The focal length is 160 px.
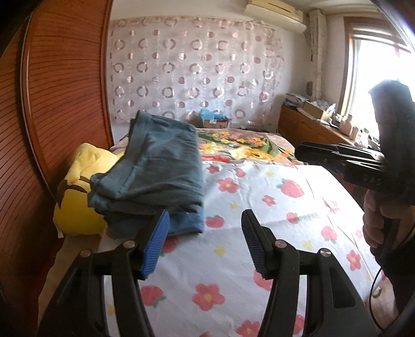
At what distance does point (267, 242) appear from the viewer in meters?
0.078

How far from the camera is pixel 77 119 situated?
60.6 centimetres

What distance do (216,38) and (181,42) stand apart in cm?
40.8

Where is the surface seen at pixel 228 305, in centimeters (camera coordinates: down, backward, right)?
(17.8, -15.7, 3.0)

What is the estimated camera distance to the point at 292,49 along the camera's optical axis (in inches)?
58.66

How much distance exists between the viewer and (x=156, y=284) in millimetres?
174

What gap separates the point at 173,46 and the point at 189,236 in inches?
78.37

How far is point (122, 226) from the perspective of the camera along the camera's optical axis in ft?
0.622

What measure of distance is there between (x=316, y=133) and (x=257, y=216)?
168.5cm

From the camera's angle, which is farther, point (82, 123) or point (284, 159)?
point (284, 159)

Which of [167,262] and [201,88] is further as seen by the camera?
[201,88]

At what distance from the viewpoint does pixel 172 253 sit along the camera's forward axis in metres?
0.222

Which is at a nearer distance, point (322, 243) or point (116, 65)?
point (322, 243)

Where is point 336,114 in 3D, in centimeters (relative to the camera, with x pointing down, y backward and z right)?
(-69.9, -135.8, 158.0)

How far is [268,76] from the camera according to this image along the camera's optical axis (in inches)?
67.79

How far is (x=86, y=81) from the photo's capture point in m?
0.604

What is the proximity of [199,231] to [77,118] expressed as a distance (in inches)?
33.36
